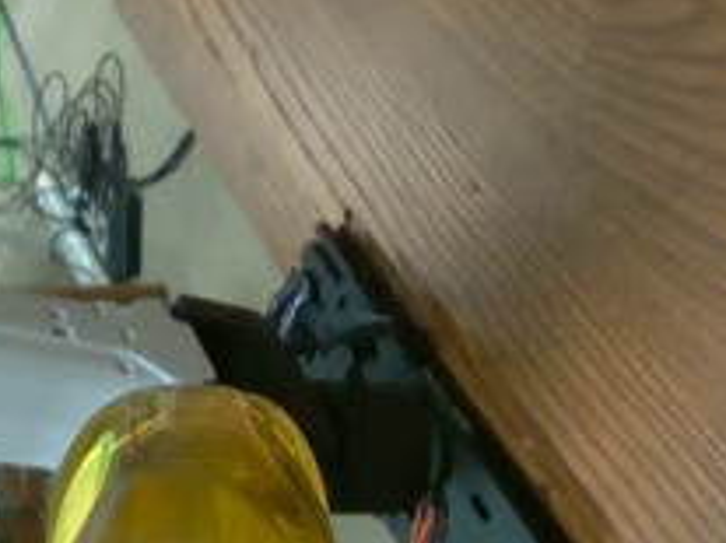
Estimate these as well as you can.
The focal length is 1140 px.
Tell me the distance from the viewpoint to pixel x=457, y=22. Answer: 61.5 cm
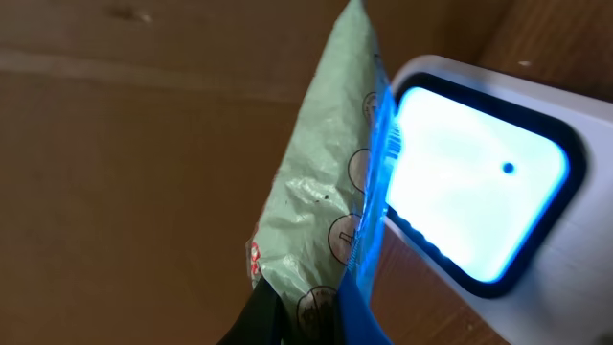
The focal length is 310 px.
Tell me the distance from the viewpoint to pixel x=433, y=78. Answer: 14.0 cm
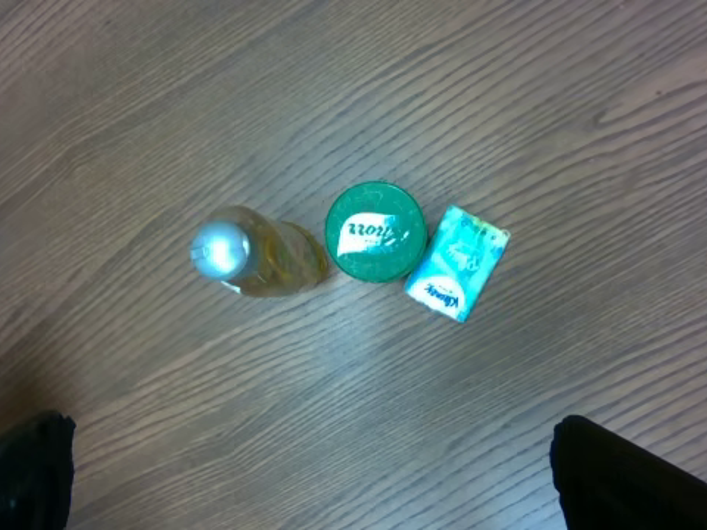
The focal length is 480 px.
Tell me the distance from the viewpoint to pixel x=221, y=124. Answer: 40.7 cm
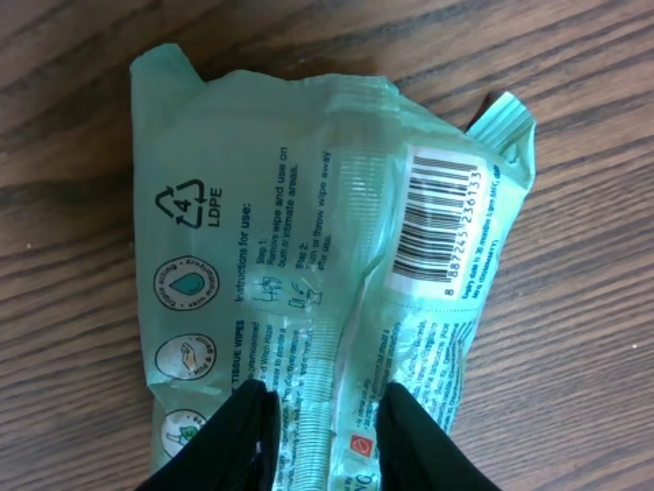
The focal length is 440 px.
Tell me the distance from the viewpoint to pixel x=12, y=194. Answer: 9.8 cm
